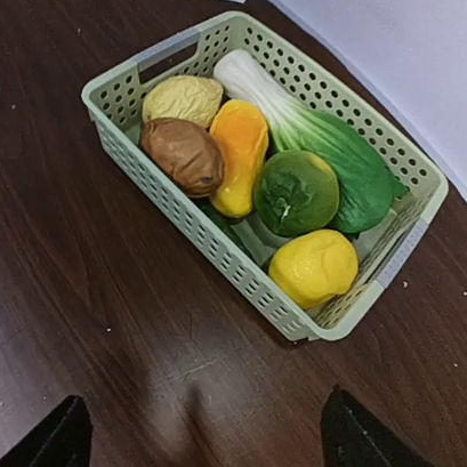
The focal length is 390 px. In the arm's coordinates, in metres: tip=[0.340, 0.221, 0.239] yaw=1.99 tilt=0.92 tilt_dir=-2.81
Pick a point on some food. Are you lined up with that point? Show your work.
Food: pixel (284, 188)
Where the gripper would land, going straight down: (176, 408)
Offset right in the picture ~ 0.081 m
Offset up in the picture ~ 0.162 m
Picture right, in the arm's axes = (cos(yaw), sin(yaw)) = (cos(1.99), sin(1.99)) = (-0.407, 0.913)
Picture up, in the arm's axes = (-sin(yaw), cos(yaw)) = (-0.913, -0.407)
Move = offset right * picture right + offset up * picture up = 0.081 * (-0.407, 0.913) + 0.162 * (-0.913, -0.407) = (-0.181, 0.008) m
New position = tip + move = (0.340, 0.221) + (-0.181, 0.008) = (0.159, 0.229) m
Length of the move = sqrt((-0.181)**2 + 0.008**2) = 0.181 m
Lined up (within 0.02 m)? 0.181 >= 0.02, so no
